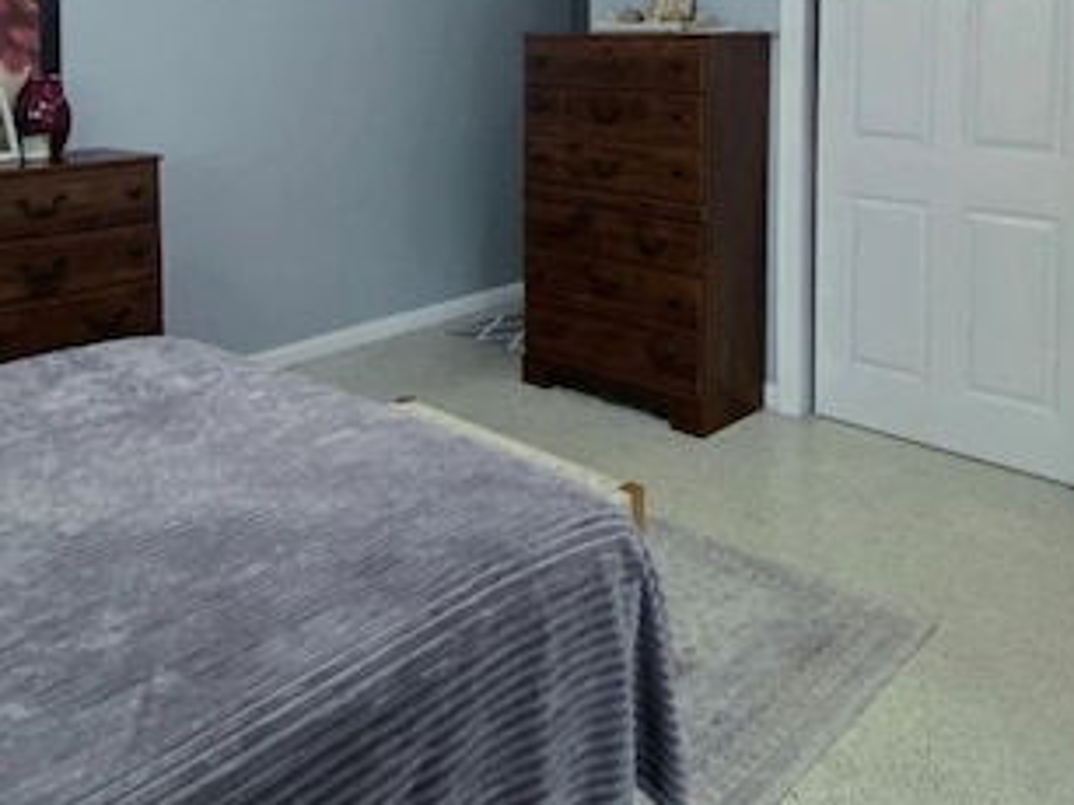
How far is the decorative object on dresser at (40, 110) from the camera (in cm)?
378.5
